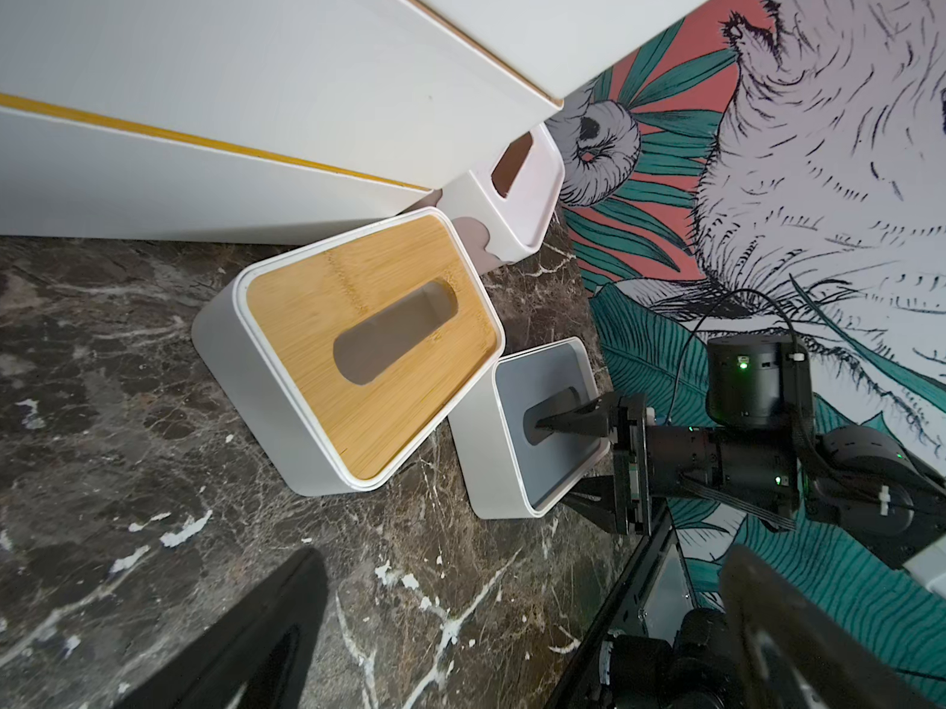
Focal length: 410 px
### width of the bamboo-lidded box in centimeters? Just the number.
12.2

### I need the length of the bamboo-lidded box. Give it in centimeters. Just the number.
18.5

